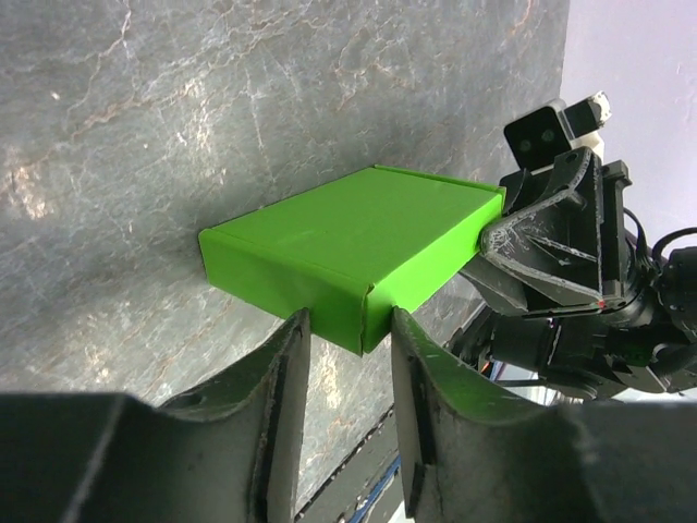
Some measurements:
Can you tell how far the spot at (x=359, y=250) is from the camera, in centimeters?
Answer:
About 15.2 cm
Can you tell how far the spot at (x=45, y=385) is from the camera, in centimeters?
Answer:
About 13.6 cm
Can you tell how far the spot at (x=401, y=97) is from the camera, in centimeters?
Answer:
About 27.1 cm
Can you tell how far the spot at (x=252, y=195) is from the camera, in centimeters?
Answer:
About 18.9 cm
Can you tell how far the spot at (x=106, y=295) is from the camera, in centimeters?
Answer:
About 14.6 cm
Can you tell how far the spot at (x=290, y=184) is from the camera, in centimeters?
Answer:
About 20.7 cm
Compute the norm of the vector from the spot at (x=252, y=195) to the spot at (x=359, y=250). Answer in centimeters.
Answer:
About 6.6 cm
